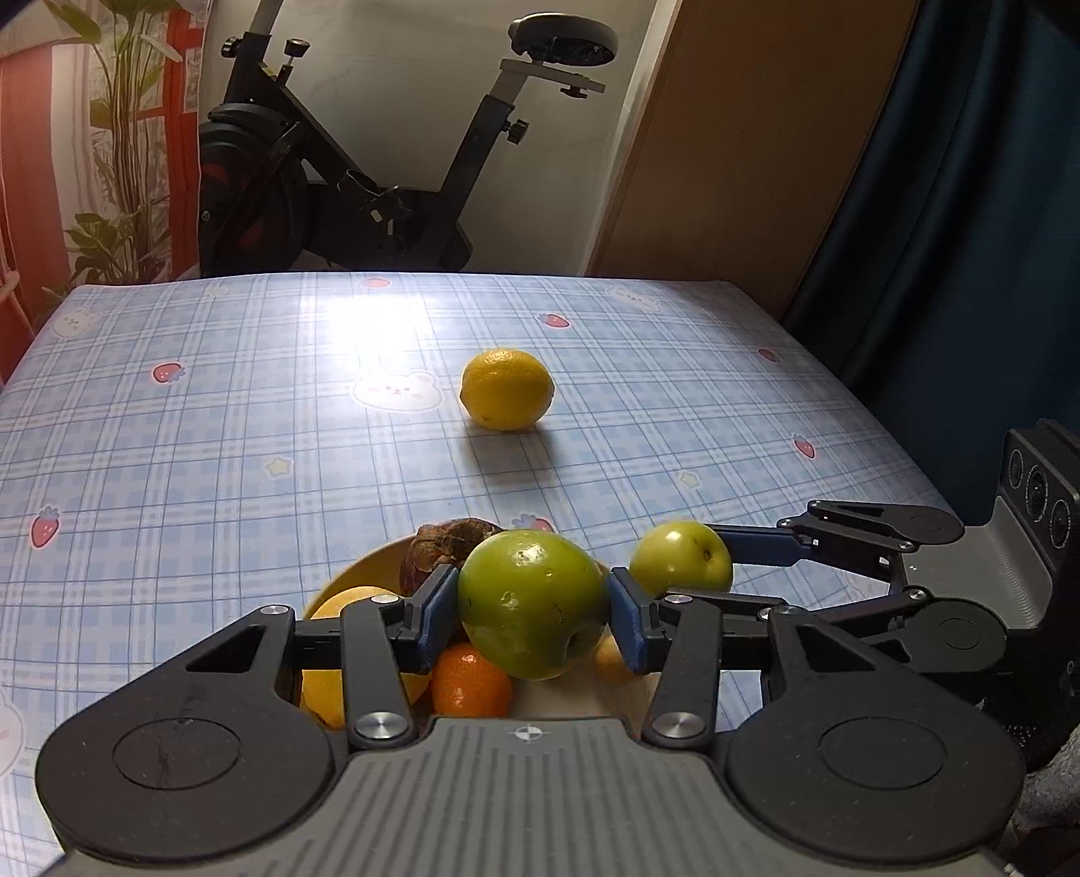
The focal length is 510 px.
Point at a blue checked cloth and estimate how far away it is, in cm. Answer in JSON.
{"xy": [208, 446], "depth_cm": 27.4}
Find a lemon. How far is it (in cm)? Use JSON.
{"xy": [507, 388], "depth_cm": 31.6}
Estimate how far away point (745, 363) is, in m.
0.516
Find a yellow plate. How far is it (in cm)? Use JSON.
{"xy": [579, 692], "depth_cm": 22.4}
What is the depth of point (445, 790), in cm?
4.6
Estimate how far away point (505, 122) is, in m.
0.839
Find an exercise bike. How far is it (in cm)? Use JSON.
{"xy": [260, 208], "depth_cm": 95.5}
